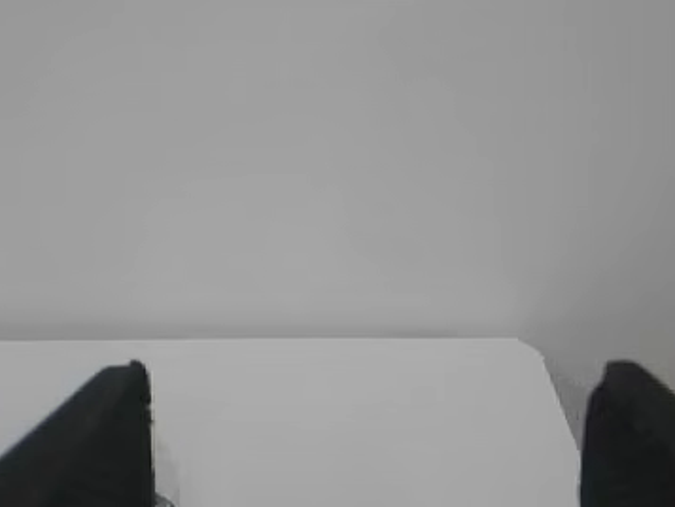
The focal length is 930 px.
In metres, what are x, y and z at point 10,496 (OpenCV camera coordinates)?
(-0.030, 0.022, 0.088)

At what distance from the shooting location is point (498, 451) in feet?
2.20

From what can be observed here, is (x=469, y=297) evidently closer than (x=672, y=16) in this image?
No

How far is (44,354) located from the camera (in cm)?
74.6

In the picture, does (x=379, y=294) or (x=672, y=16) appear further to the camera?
(x=379, y=294)

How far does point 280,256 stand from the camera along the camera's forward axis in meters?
0.75

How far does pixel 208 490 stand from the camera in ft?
2.07

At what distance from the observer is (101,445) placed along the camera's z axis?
10.1cm

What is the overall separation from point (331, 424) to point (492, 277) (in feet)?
0.60

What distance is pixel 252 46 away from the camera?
638 millimetres

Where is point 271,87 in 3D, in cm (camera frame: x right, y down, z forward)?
(-4.7, -11.8, 65.9)

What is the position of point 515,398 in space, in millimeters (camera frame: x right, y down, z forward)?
(138, 112, 723)

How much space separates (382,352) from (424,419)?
0.08 m

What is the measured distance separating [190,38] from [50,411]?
28.7 cm

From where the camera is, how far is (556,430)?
0.69 meters

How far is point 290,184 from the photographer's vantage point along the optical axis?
710 mm

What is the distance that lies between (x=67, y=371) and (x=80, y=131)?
187 mm

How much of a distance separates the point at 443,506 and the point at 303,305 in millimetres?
222

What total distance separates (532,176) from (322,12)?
0.21m

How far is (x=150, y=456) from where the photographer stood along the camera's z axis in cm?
12.0
